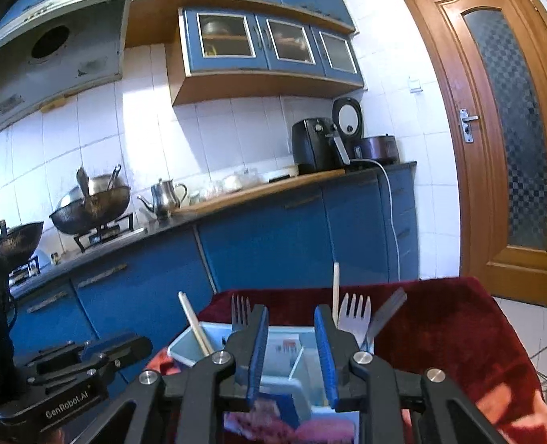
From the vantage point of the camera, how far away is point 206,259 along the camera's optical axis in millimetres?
656

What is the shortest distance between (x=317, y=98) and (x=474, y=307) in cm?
155.8

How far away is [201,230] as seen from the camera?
646 millimetres

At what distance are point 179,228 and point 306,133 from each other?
77.3 centimetres

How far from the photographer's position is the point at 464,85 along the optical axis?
80.7 cm

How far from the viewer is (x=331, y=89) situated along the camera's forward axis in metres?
1.327

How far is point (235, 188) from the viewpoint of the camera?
0.998m

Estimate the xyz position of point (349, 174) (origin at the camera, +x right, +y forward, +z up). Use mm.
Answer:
(293, 911, 190)

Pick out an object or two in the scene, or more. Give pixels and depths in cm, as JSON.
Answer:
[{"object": "white fork", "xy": [354, 315], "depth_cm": 17.9}]

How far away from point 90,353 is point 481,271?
1.556 m

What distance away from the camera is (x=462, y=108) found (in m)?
0.866

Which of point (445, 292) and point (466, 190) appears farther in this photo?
point (466, 190)

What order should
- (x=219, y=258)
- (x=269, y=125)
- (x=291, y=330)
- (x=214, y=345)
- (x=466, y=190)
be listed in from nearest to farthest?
(x=291, y=330) < (x=214, y=345) < (x=219, y=258) < (x=466, y=190) < (x=269, y=125)

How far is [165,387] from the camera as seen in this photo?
64mm

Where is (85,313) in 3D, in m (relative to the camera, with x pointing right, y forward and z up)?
(-0.498, 0.466, -0.216)

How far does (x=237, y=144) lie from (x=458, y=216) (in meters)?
1.263

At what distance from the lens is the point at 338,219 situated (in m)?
0.925

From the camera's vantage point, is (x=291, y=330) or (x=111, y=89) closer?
(x=291, y=330)
